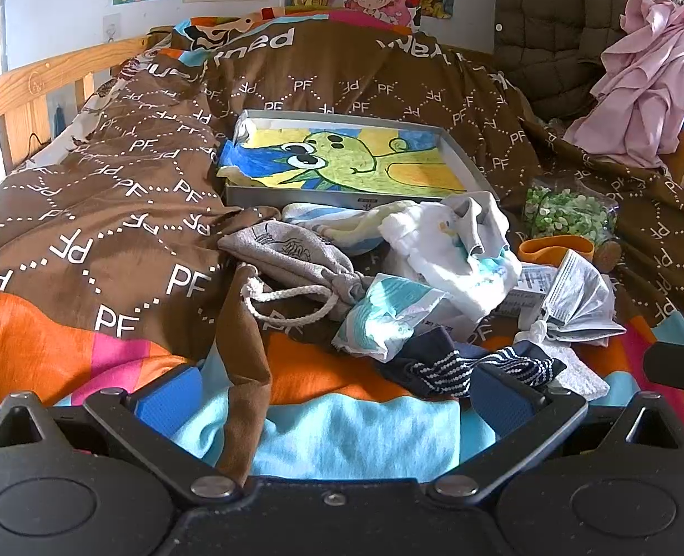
Q: The crumpled white garment located at x=448, y=239 or the grey tray located at x=353, y=120: which one is farther away from the camera?
A: The grey tray.
Q: Which is the more faraway one, the bedspread located at x=70, y=217 or the point at x=557, y=55?
A: The point at x=557, y=55.
Q: The point at x=128, y=413 nearer to the lens than the point at x=240, y=45? Answer yes or no.
A: Yes.
Q: The point at x=597, y=201 is how far from the camera?
A: 48.8 cm.
Q: i need the depth for the point at x=393, y=257
A: 37.5 cm.
Q: What's farther from the viewpoint: the point at x=573, y=28 or the point at x=251, y=265?
A: The point at x=573, y=28.
